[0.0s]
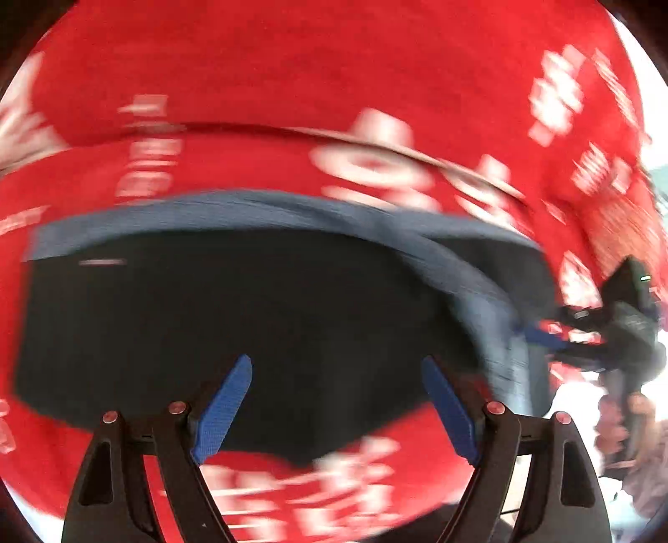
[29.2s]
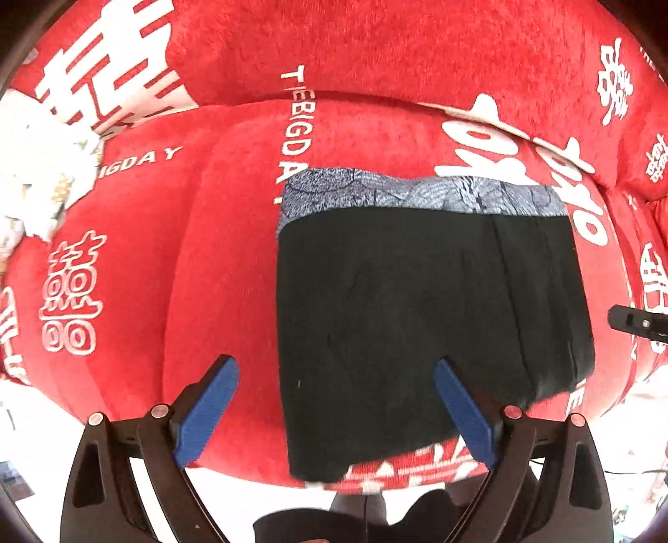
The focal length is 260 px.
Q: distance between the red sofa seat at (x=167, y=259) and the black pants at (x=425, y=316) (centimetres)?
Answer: 27.8 cm.
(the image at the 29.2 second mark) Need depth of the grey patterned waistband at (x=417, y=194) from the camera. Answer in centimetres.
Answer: 16.0 cm.
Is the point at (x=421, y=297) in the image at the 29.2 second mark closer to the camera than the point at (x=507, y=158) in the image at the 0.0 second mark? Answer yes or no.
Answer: Yes.
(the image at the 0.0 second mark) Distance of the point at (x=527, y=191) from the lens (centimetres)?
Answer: 34.6 cm.
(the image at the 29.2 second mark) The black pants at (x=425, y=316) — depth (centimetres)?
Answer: 15.0 cm.
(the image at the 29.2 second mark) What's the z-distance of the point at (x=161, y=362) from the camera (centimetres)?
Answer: 22.7 cm.
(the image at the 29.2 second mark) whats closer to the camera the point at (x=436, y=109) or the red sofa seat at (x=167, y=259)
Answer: The red sofa seat at (x=167, y=259).
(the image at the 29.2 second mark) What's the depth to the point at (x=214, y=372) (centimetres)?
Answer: 9.7 cm.
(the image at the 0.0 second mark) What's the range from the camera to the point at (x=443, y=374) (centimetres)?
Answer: 9.3 cm.
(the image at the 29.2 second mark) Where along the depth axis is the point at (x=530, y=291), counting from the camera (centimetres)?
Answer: 15.9 cm.
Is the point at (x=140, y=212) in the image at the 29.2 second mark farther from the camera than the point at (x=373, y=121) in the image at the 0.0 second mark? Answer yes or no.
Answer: Yes.
